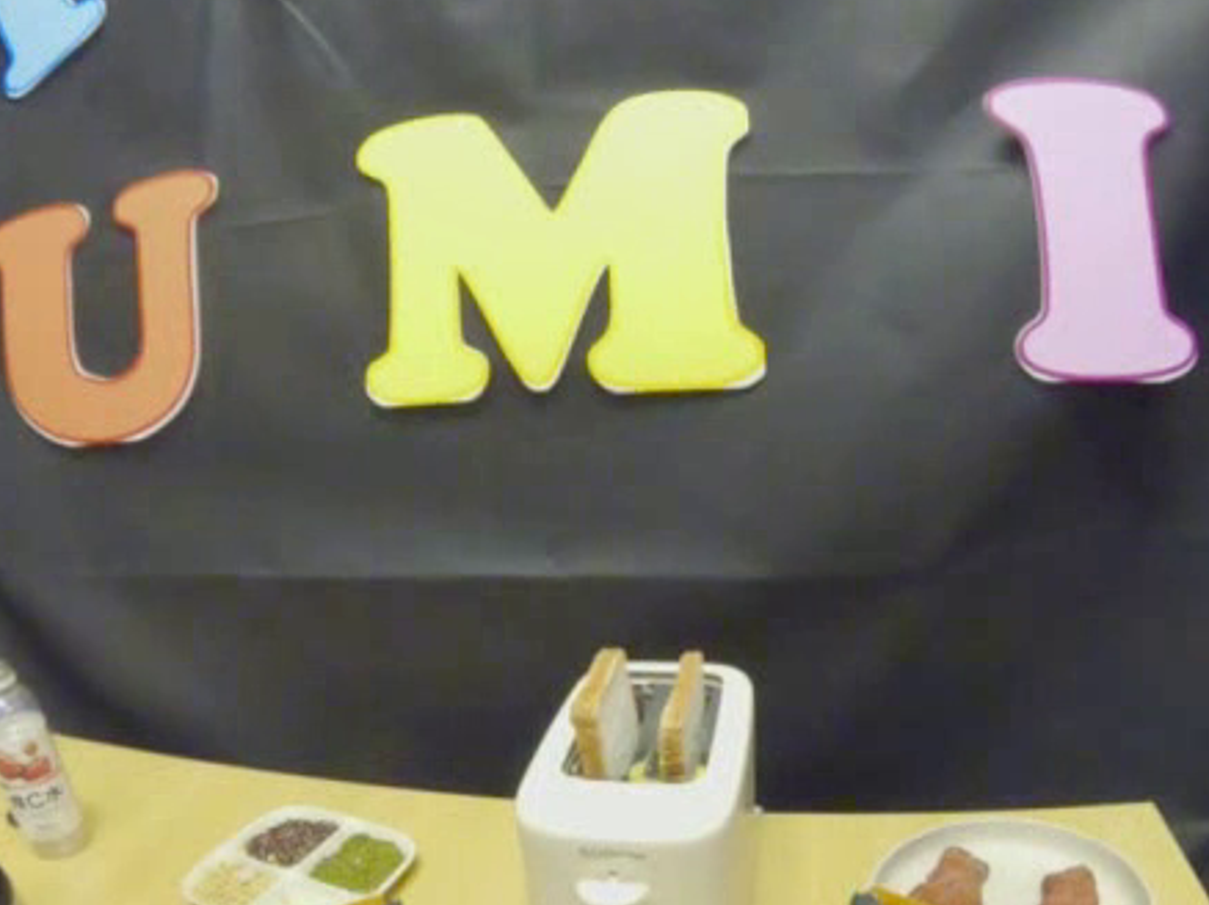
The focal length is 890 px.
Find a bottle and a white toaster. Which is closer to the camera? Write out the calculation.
Bottle: pixel (6, 713), depth ≈ 60.2 cm
White toaster: pixel (633, 845), depth ≈ 45.1 cm
Depths: 45.1 < 60.2
Answer: white toaster
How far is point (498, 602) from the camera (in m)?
0.816
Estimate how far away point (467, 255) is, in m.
0.752
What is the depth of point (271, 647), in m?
0.867
